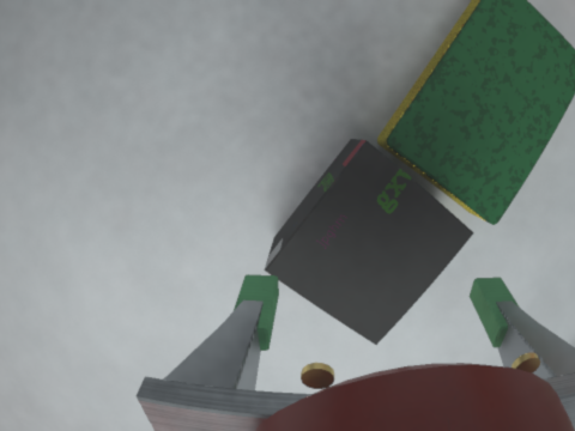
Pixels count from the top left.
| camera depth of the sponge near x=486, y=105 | 14.5 cm |
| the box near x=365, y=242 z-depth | 14.1 cm |
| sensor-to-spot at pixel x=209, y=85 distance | 17.8 cm |
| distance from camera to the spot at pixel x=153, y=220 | 19.6 cm |
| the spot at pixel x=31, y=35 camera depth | 17.5 cm |
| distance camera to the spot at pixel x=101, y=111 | 18.4 cm |
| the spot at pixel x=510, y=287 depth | 19.4 cm |
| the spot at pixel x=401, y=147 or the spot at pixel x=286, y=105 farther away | the spot at pixel x=286, y=105 |
